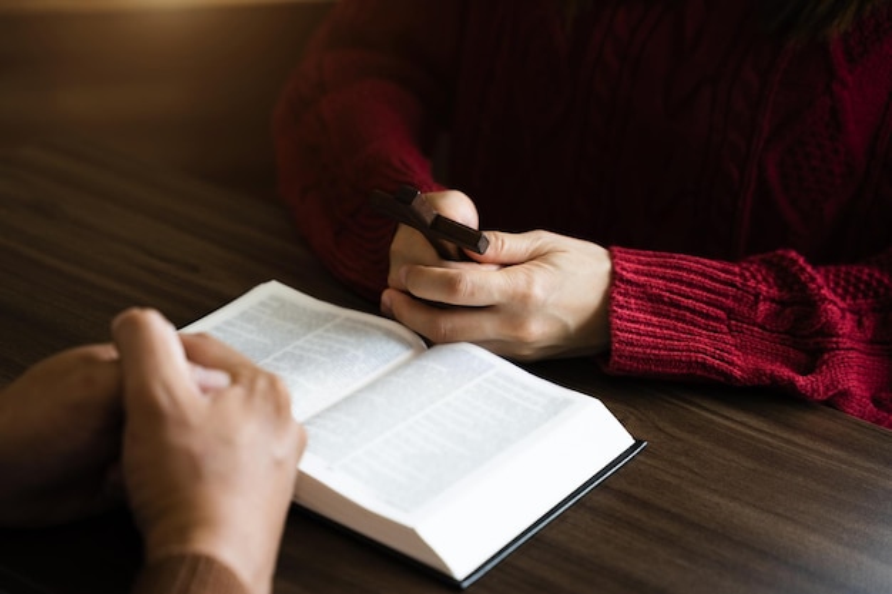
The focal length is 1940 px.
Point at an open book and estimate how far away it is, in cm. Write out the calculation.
Pixel: (421, 430)
Opposite edges: (194, 324), (570, 503)
Span in pixels = sqrt((570 - 194)^2 + (503 - 324)^2) = 416 px
Physical span: about 23.0 cm
Distance = focal length * physical span / span in pixels = 1940 * 23.0 / 416 = 107.3 cm
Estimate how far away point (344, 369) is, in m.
1.125
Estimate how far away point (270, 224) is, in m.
1.352
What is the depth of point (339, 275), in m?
1.275
